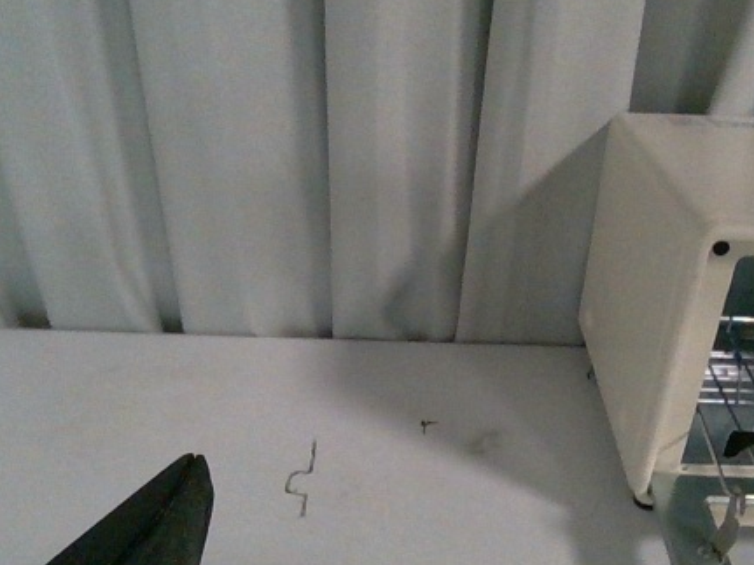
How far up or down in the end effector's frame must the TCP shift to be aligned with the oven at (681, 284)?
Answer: 9cm down
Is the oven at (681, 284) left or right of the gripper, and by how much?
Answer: 12cm right
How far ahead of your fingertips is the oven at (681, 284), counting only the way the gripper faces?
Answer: 23cm
